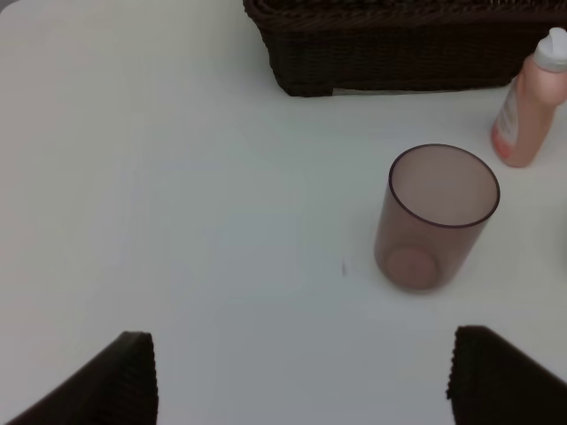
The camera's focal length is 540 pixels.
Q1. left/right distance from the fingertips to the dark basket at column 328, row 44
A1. right 1.3 inches

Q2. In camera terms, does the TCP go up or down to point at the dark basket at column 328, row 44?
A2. up

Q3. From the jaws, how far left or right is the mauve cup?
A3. right 4.1 inches

